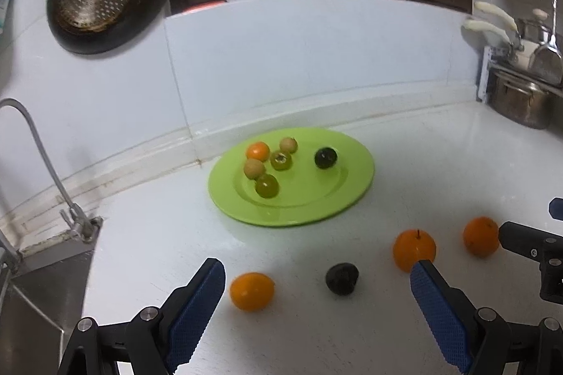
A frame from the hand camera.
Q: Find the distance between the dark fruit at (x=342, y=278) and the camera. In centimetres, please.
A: 19.6
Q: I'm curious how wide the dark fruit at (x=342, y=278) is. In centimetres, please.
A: 2.6
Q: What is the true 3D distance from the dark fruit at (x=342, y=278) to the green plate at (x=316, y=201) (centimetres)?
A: 11.7
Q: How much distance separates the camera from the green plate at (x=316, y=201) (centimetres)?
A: 29.5
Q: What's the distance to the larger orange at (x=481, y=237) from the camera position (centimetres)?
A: 20.6
